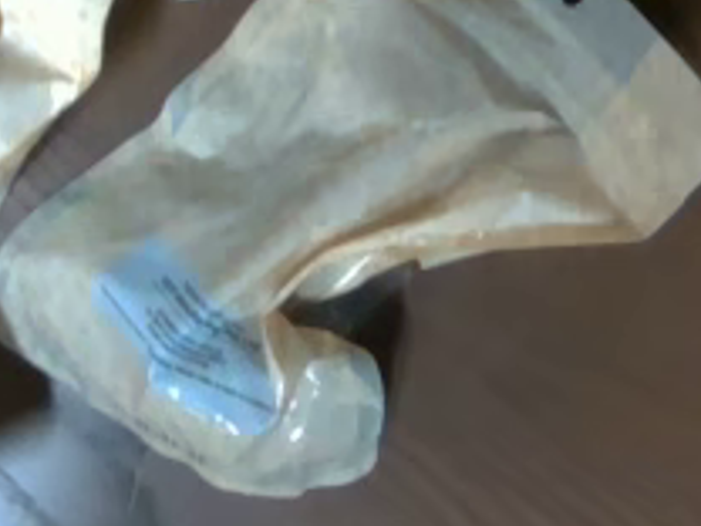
Camera-to-point at column 183, row 335 range? Answer in a sentence.
Seen from the camera, the point at column 183, row 335 lies at a depth of 322 mm.

So how far away from us is the point at column 365, row 261 in this picture? Answer in a sentence.
Seen from the camera, the point at column 365, row 261 lies at a depth of 335 mm.

Using depth, how far is the point at column 227, row 345 from the point at column 197, row 375? Answer in a sentence.
In the real scene, the point at column 227, row 345 and the point at column 197, row 375 are separated by 12 mm, point to point.

Okay, the point at column 695, row 402 versus the point at column 227, row 345: which one's closer to the camera? Answer in a sentence.
From the camera's viewpoint, the closer of the point at column 695, row 402 and the point at column 227, row 345 is the point at column 227, row 345.

Depth of the point at column 203, row 153 from the viewer? Answer in a sentence.
The point at column 203, row 153 appears at a camera distance of 359 mm.

